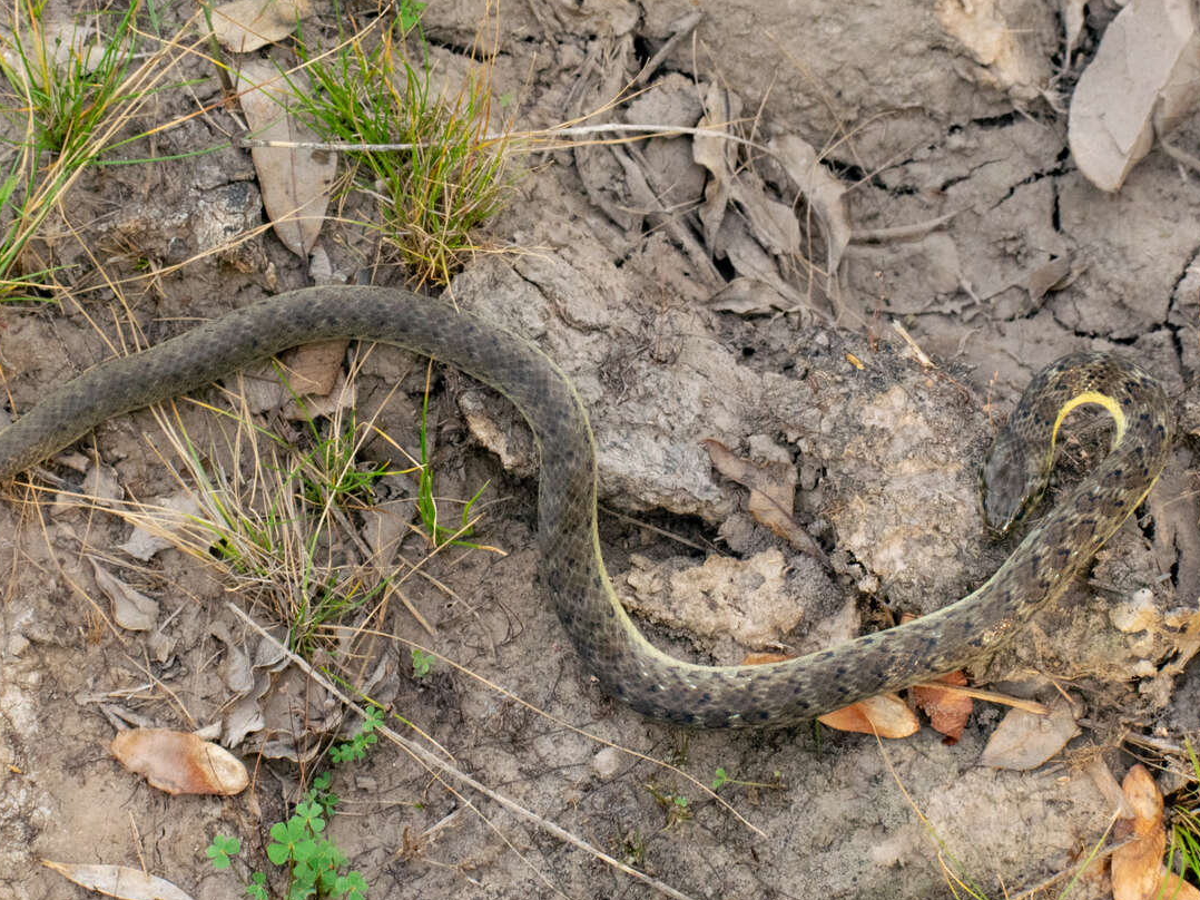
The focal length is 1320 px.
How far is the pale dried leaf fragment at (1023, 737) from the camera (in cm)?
374.8
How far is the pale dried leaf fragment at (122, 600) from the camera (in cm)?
377.1
